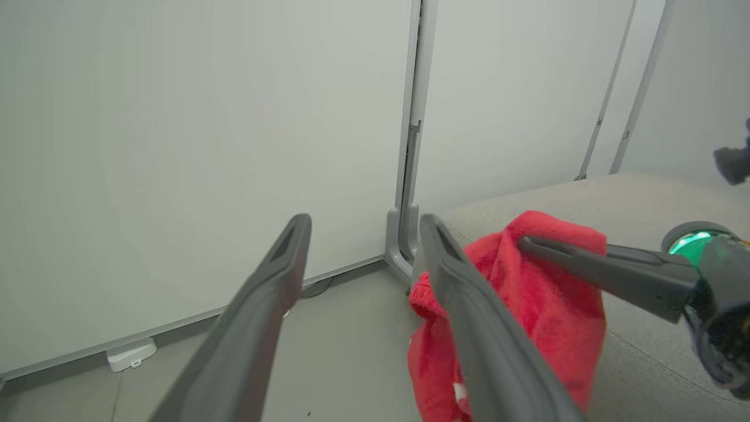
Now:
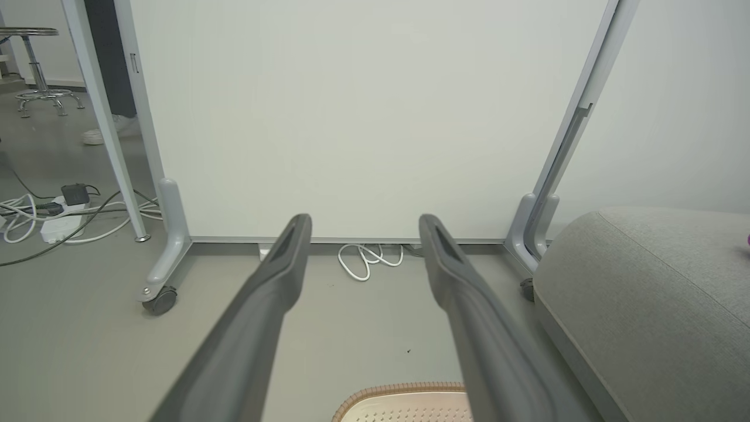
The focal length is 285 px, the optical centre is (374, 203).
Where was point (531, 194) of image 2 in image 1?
[394, 208]
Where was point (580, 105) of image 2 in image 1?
[411, 123]
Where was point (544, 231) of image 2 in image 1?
[415, 236]
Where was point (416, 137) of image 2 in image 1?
[263, 183]
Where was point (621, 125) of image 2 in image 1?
[448, 132]
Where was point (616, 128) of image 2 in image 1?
[445, 136]
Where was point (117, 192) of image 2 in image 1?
out of view
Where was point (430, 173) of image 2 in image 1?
[291, 215]
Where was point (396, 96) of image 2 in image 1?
[227, 147]
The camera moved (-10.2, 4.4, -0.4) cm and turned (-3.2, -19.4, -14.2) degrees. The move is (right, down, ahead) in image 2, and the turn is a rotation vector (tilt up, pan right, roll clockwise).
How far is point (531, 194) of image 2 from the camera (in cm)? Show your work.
Same point in image 1: (394, 208)
Lens distortion: small
Without the rotation = (394, 208) rotated by (3.2, 19.4, 14.2) degrees = (496, 210)
Disparity in x = 496 - 531 = -35 px
Pixels from centre = 496 - 374 = 122 px
Depth = (focal length * move right - pixels from centre * move ahead) / disparity = (285 * (-10.2) - 122 * (-0.4)) / (-35) = (-2907 - (-48.8)) / (-35) = -2858.2 / (-35) = 81.7 cm
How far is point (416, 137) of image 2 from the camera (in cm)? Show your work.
Same point in image 1: (263, 183)
Lens distortion: small
Without the rotation = (263, 183) rotated by (3.2, 19.4, 14.2) degrees = (373, 155)
Disparity in x = 373 - 416 = -43 px
Pixels from centre = 373 - 374 = -1 px
Depth = (focal length * move right - pixels from centre * move ahead) / disparity = (285 * (-10.2) - (-1) * (-0.4)) / (-43) = (-2907 - 0.4) / (-43) = -2907.4 / (-43) = 67.6 cm
